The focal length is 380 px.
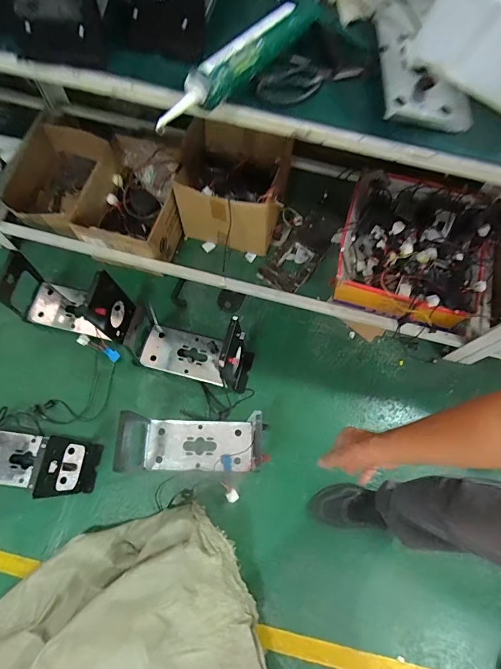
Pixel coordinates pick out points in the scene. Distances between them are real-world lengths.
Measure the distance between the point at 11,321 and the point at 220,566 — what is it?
0.939 meters

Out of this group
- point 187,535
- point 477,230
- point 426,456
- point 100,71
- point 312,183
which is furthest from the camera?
point 312,183

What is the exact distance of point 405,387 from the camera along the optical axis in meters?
1.219

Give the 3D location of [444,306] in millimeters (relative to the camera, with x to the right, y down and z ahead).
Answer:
(563, -81, 1098)

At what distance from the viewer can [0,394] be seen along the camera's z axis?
1.191 meters

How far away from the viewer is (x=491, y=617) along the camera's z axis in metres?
1.009

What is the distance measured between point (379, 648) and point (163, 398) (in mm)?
878

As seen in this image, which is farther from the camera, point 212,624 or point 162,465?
point 162,465

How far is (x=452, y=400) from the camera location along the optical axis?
1.192 metres

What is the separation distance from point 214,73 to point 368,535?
116.1 centimetres

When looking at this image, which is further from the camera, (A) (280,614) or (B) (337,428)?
(B) (337,428)

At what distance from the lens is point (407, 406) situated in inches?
47.29

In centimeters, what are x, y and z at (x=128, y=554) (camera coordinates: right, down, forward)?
(-31.6, 57.1, 99.0)

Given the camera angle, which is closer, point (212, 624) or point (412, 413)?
point (212, 624)

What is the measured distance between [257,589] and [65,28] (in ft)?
4.069

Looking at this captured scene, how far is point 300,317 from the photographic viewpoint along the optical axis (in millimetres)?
1243

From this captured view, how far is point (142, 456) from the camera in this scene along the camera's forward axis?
109.8 cm

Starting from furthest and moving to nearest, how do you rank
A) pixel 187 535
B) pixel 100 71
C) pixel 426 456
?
pixel 187 535 → pixel 100 71 → pixel 426 456

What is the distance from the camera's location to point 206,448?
1.100 metres

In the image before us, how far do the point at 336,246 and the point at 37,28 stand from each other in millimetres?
1009

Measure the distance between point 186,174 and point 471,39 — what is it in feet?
2.714

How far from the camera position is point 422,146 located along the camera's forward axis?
56.4 centimetres

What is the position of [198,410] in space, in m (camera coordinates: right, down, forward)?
(-0.157, 0.229, 1.142)
